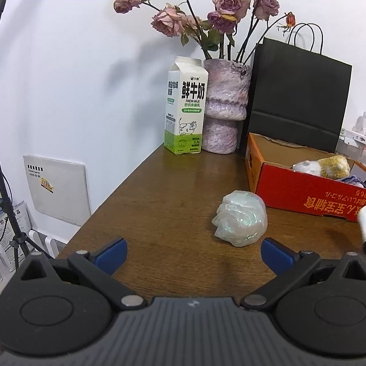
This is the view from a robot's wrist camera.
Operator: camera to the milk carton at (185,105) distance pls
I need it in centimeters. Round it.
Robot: approx. 44 cm
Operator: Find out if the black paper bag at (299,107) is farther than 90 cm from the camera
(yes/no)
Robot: no
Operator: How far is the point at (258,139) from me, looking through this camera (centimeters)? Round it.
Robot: approx. 48 cm
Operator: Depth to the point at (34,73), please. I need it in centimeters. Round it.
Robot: approx. 63 cm
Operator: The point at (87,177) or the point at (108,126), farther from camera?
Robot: the point at (87,177)
